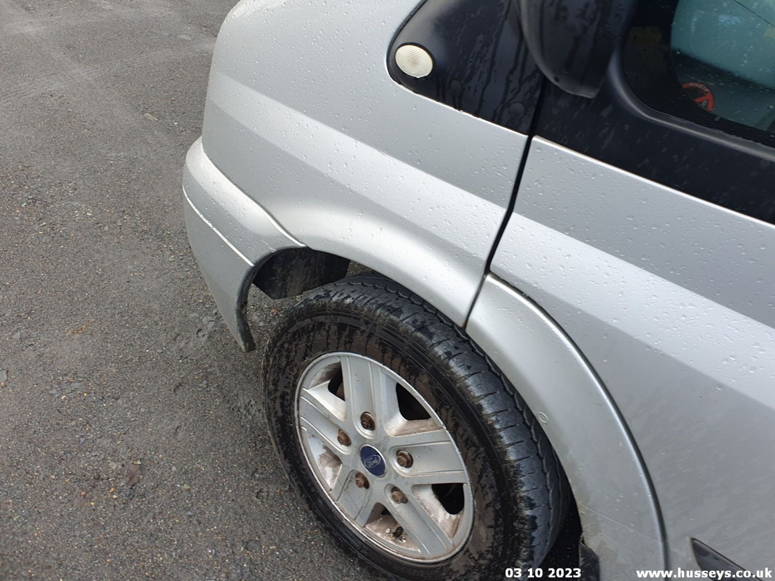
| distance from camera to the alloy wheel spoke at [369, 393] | 1.89 m |
